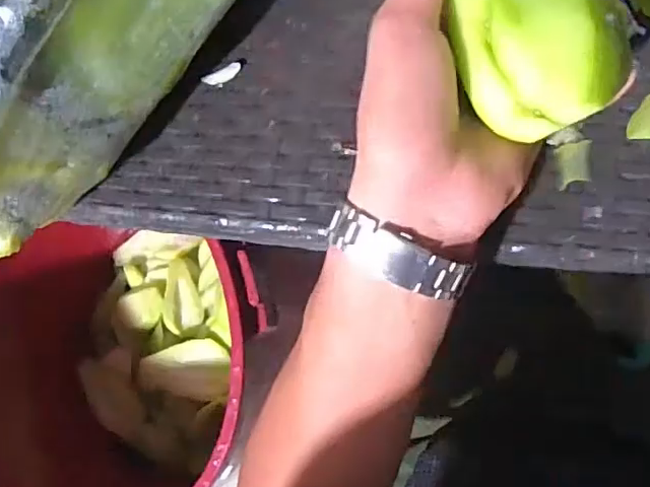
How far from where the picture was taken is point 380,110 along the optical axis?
0.802 feet

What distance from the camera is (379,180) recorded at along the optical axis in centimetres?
25.2

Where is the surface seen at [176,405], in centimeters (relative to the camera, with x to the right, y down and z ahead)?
(-21.8, 22.9, 86.5)

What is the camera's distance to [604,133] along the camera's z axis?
1.046 ft

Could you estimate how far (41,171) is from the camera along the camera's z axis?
0.315 meters

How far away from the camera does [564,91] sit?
0.220 m

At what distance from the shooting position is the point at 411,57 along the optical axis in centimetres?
23.9

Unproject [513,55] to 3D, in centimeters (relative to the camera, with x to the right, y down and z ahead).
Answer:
(7.1, -7.3, 22.6)

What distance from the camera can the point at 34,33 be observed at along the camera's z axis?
9.93 inches

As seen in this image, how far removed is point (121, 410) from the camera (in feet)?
2.895

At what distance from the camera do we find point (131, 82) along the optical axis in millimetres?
325
